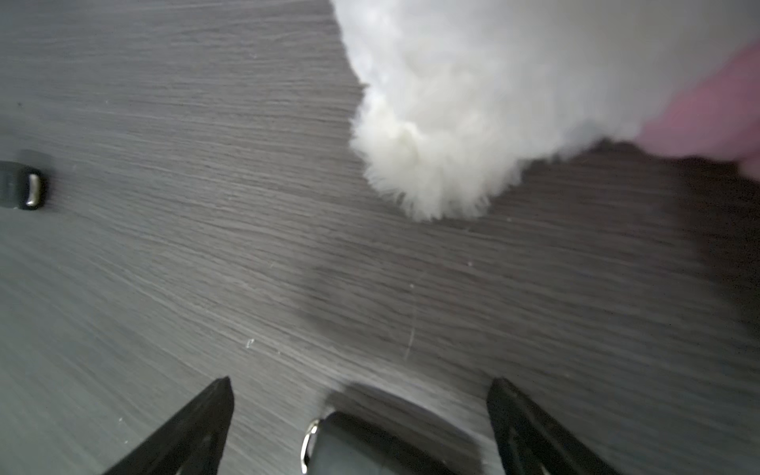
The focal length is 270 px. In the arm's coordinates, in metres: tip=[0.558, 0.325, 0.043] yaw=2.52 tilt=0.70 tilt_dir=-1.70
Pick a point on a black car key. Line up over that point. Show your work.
Black car key: at (352, 447)
Where the gripper would land: (387, 373)
Gap right in the image ≈ -0.011 m
Gap up in the image ≈ -0.024 m
Image right, in the arm's axes = (cos(yaw), sin(yaw)) = (cos(2.52), sin(2.52)) = (-0.813, 0.582)
Image up, in the arm's axes = (-sin(yaw), cos(yaw)) = (-0.582, -0.813)
Move = gap right · image right + gap up · image up = -0.011 · (-0.813, 0.582) + (-0.024) · (-0.582, -0.813) = (0.023, 0.013) m
Target = tip + move = (0.558, 0.325) + (0.023, 0.013) = (0.581, 0.338) m
Length of the move = √(0.023² + 0.013²) = 0.026 m
Lined up before the move (within 0.02 m)? 0.026 ≥ 0.02, so no
